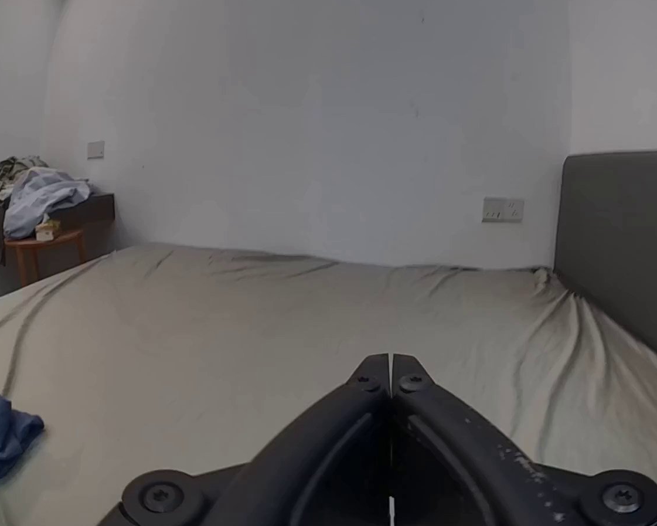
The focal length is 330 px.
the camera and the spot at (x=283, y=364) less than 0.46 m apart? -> No
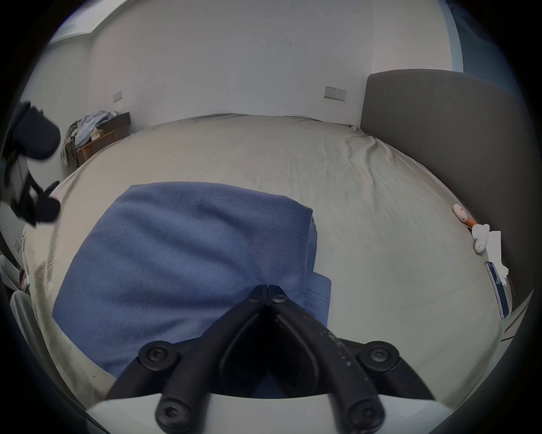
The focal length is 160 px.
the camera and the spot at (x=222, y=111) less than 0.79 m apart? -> No
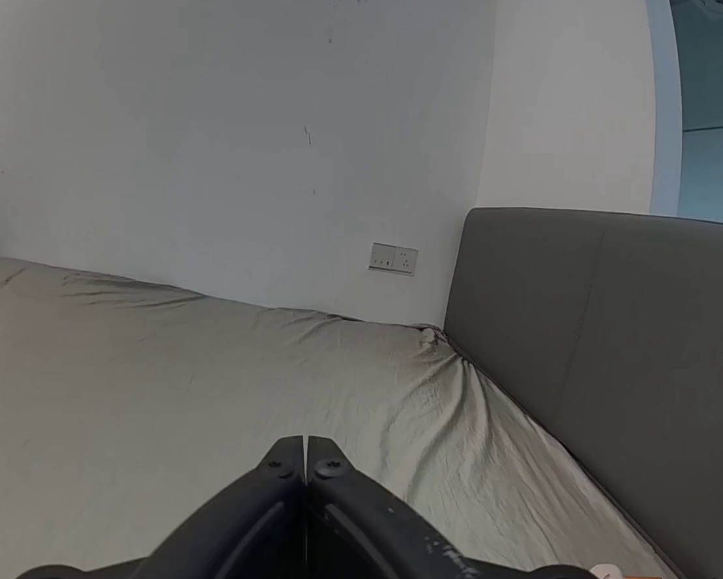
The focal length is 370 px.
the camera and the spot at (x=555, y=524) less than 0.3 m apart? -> No
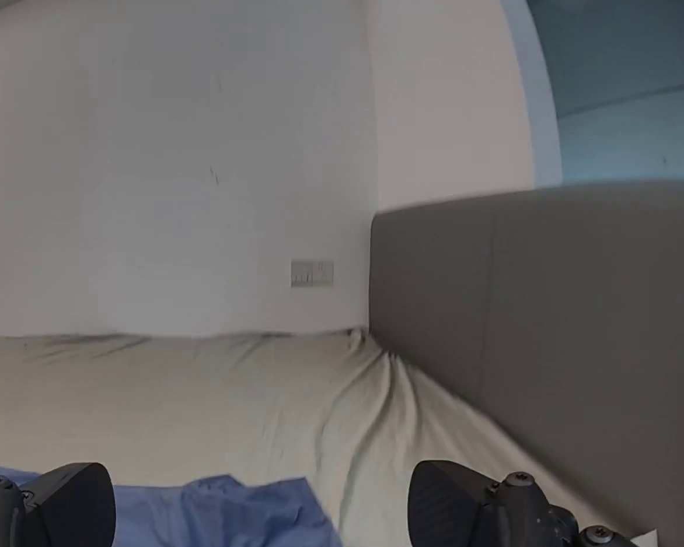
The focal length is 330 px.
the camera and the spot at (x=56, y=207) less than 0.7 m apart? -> No
